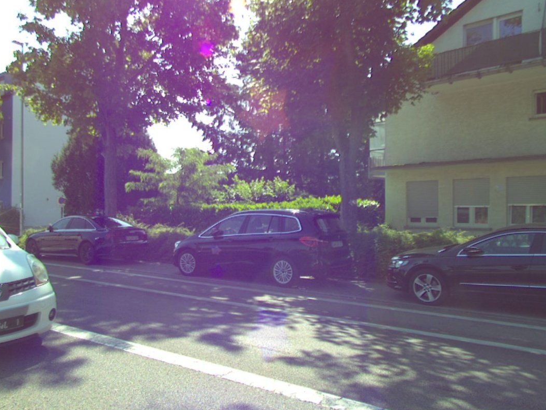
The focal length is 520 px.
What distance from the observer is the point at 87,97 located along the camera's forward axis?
15.9 m

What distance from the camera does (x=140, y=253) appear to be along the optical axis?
1513 cm

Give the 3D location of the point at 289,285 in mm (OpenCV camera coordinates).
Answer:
(305, 1623, 10833)

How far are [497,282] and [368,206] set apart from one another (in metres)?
11.5

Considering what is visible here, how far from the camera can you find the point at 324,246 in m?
10.8

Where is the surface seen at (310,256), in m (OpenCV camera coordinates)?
(0.71, 1.00, 10.48)

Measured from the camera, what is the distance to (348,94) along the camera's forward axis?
44.5ft

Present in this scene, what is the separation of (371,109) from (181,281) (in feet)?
20.4

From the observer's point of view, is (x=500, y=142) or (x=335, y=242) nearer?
(x=335, y=242)

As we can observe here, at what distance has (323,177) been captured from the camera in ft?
120

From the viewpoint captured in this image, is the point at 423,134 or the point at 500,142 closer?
the point at 500,142

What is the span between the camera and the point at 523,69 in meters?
17.1

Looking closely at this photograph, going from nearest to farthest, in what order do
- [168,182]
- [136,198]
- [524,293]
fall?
[524,293] < [168,182] < [136,198]

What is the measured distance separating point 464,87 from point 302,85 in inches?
351

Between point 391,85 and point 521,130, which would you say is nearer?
point 391,85

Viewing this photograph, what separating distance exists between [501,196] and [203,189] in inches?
473

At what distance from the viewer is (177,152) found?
22.2 metres

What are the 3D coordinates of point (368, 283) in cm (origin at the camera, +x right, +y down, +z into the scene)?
(208, 168, 1186)

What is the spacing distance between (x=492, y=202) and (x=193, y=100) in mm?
11164

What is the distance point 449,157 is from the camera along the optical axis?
1978 cm

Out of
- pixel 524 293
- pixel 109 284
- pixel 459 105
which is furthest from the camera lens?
pixel 459 105

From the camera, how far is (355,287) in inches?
435

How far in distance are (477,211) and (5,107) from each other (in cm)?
2975
